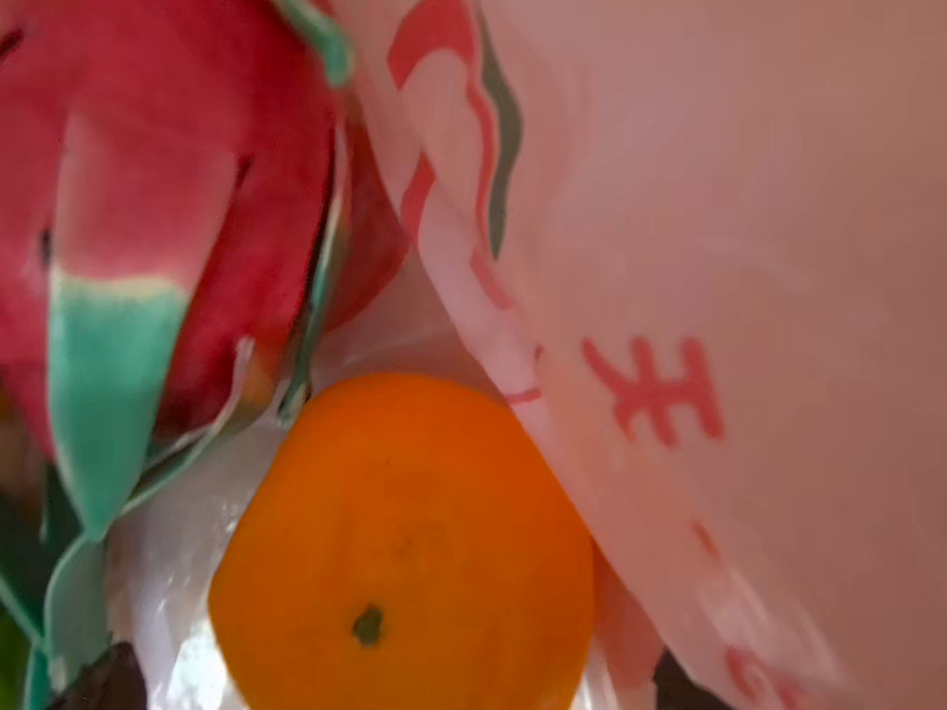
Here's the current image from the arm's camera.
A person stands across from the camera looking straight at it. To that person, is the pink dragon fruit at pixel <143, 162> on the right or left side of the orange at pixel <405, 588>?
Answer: right
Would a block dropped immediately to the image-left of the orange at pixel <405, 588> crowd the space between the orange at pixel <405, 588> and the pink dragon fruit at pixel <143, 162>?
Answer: yes
